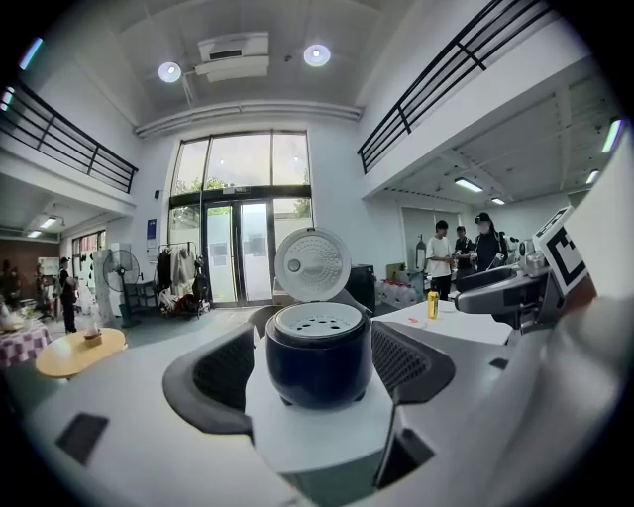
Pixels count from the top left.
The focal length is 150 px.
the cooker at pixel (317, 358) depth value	0.28 metres
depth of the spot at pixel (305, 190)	3.96 metres
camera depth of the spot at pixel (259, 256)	3.76 metres
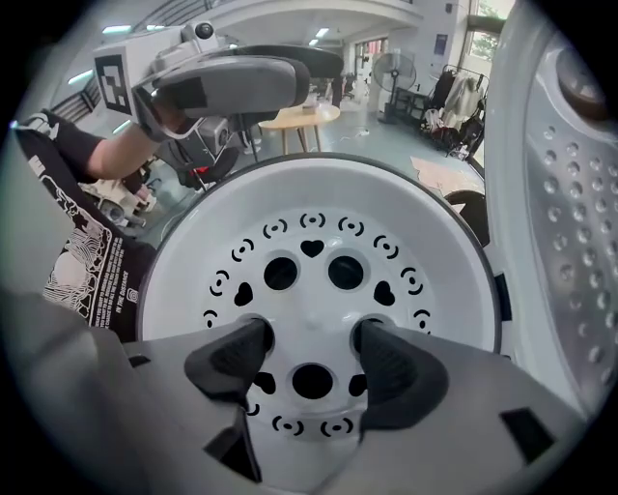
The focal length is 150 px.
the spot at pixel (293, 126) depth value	0.89 metres
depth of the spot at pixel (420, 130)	2.46 metres
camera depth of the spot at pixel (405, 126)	2.69 metres
